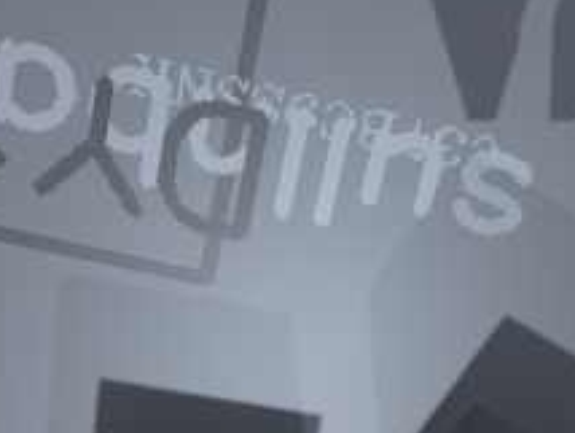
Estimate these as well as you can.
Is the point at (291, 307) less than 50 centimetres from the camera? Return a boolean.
True

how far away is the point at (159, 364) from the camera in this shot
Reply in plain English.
Somewhere near 23.2 centimetres.

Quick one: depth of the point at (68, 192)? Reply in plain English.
Looks like 22.1 centimetres.

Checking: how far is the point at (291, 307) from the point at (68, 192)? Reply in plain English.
About 4.5 centimetres.

